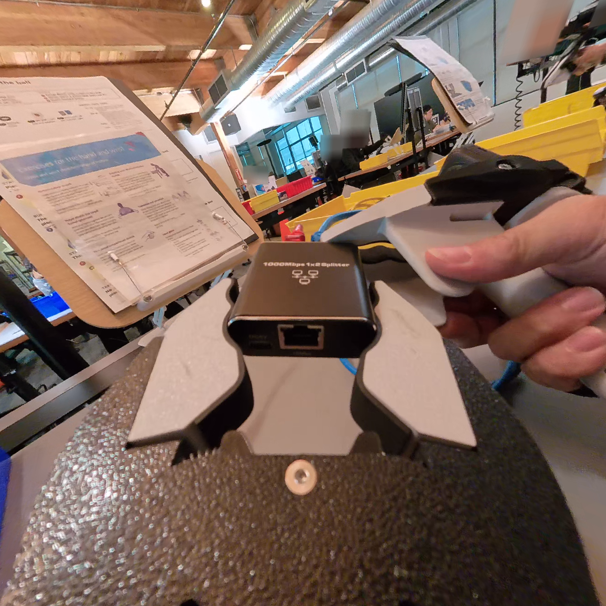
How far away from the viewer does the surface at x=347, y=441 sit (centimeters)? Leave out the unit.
19.5
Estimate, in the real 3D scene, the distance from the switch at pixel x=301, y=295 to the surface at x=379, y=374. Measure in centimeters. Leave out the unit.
4.1
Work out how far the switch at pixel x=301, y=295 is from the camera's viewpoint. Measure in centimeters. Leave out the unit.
9.9
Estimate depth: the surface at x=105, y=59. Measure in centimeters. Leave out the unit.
399.2
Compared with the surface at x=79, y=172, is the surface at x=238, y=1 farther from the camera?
Yes
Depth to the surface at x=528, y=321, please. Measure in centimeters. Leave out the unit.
11.7
